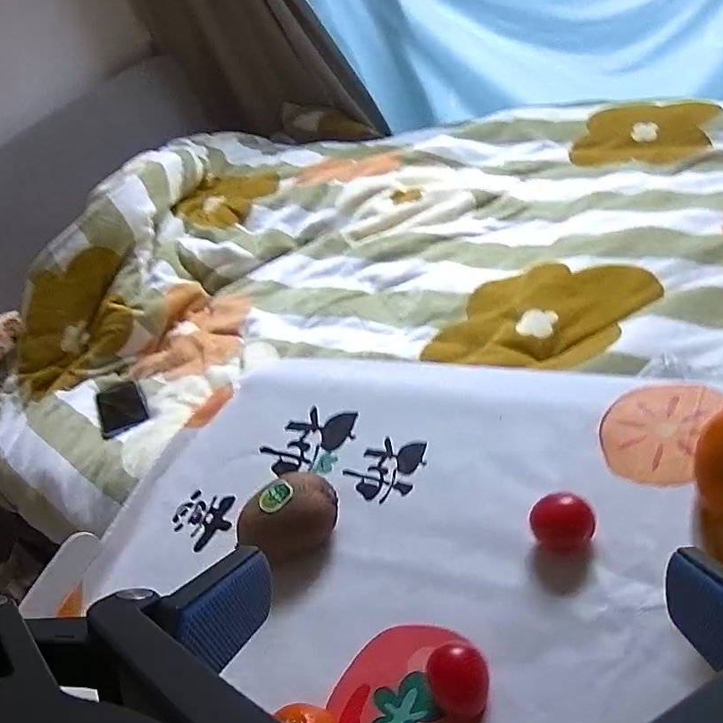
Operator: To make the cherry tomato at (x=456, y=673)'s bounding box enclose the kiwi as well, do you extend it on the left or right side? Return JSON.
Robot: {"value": "left"}
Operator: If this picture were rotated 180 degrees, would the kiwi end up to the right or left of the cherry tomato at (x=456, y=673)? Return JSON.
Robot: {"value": "right"}
